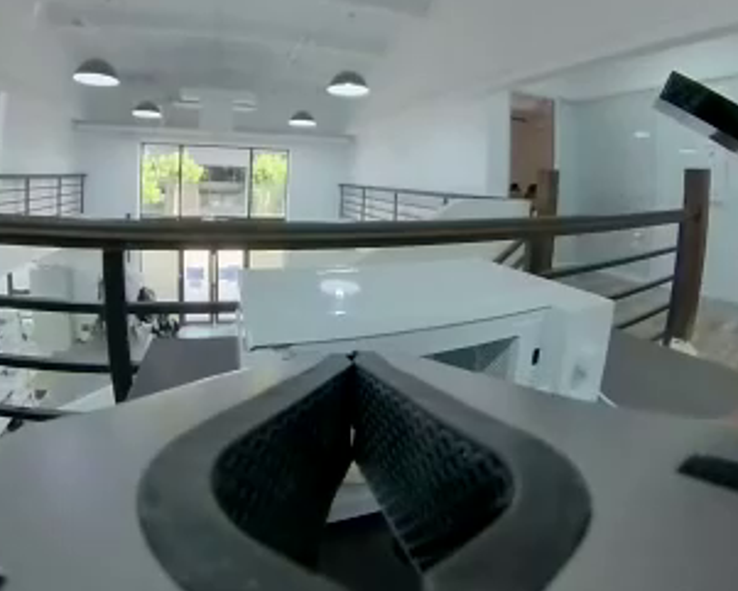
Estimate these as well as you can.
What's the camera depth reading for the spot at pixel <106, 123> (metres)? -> 5.13
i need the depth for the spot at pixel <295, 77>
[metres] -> 5.77
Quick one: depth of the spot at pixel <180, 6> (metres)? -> 3.64
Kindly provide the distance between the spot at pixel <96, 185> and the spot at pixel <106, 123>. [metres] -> 1.12
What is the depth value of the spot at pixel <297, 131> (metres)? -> 6.20
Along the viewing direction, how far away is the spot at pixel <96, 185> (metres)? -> 5.51
